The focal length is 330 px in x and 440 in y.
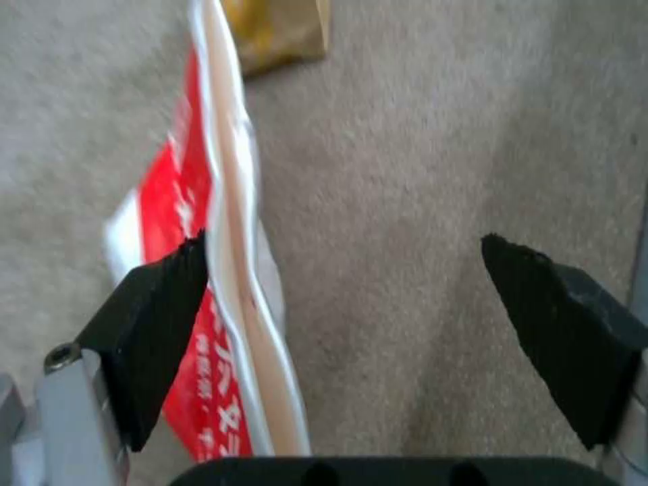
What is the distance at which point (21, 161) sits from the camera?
0.186 meters

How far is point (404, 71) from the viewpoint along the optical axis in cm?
27.2

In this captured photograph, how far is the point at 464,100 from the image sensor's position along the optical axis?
0.277 metres

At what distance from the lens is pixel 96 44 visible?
216 millimetres

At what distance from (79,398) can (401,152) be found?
0.748 feet

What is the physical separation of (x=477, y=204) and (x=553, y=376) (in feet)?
0.578

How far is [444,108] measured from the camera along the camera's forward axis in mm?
270

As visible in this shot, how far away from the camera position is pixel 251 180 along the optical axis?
0.479ft

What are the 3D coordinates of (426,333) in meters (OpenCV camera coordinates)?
(0.068, 0.044, 0.214)

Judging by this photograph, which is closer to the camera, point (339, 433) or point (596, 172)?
point (339, 433)

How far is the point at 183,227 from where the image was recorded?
0.174m

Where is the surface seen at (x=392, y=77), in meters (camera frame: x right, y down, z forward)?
(0.056, -0.102, 0.267)

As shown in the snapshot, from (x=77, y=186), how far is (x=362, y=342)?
7.20 inches

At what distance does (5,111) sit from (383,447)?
0.871ft

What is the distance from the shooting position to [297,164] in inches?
8.94

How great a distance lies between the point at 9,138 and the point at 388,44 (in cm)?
26.5

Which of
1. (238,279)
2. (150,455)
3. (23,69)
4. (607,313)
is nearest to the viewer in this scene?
(607,313)

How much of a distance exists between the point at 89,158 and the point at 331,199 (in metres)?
0.150

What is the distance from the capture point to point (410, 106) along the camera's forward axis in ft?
0.862

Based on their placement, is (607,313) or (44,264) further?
(44,264)

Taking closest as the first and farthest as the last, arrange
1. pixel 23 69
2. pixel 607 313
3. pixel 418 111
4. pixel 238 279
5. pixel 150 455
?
pixel 607 313
pixel 238 279
pixel 150 455
pixel 23 69
pixel 418 111

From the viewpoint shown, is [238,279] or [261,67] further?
[261,67]

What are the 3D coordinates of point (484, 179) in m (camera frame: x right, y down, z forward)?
(0.128, -0.038, 0.260)
